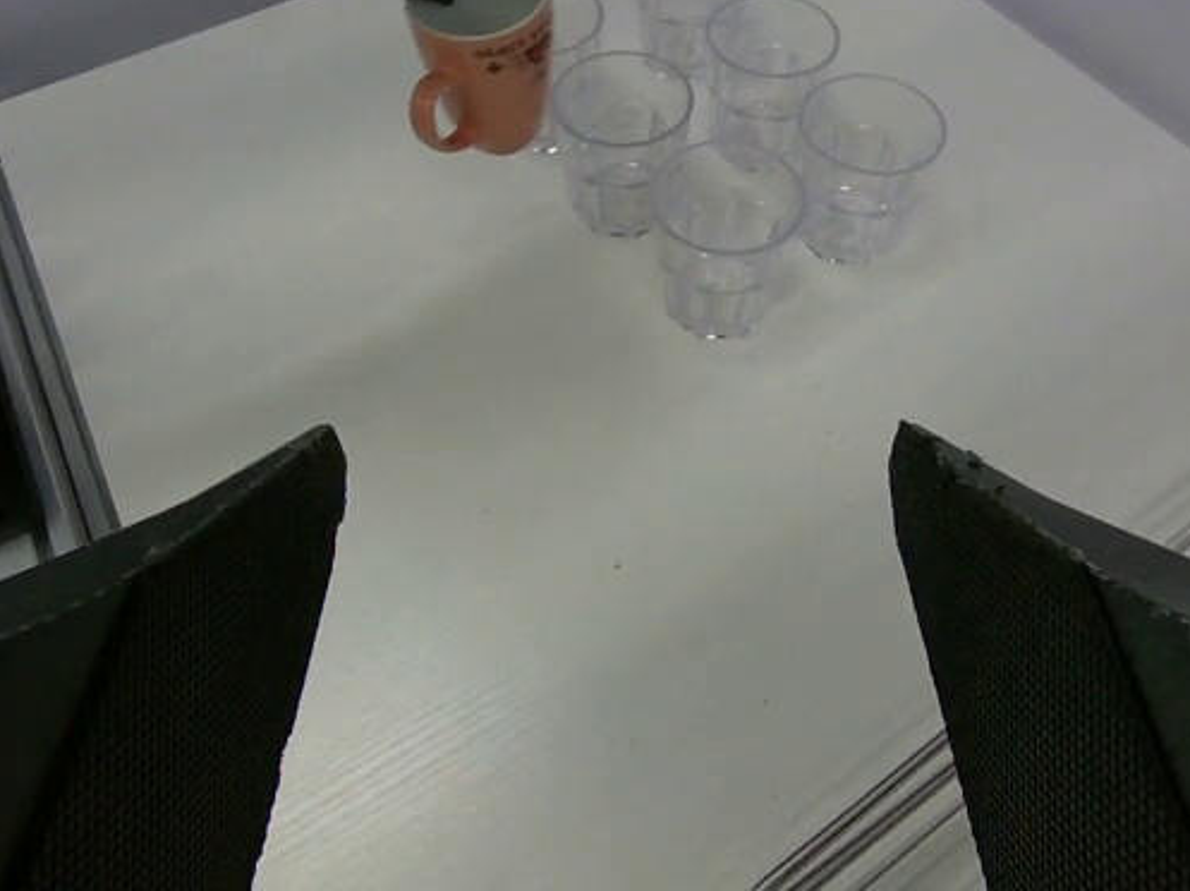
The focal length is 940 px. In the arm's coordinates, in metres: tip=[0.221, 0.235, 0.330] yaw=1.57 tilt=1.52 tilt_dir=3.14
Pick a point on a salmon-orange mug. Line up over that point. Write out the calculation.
Salmon-orange mug: pixel (482, 46)
Spot straight below the gripper: (612, 817)
Gap right in the picture ~ -0.058 m
Gap up in the picture ~ 0.283 m
Picture right, in the arm's axes = (cos(yaw), sin(yaw)) = (cos(1.57), sin(1.57)) = (0.001, 1.000)
Picture up, in the arm's axes = (-sin(yaw), cos(yaw)) = (-1.000, 0.001)
Move = gap right * picture right + gap up * picture up = -0.058 * (0.001, 1.000) + 0.283 * (-1.000, 0.001) = (-0.283, -0.058) m
Goal = tip + move = (0.221, 0.235) + (-0.283, -0.058) = (-0.062, 0.177) m
Length of the move = sqrt((-0.283)**2 + (-0.058)**2) = 0.289 m
Lined up to begin with (within 0.02 m)? 0.289 >= 0.02, so no
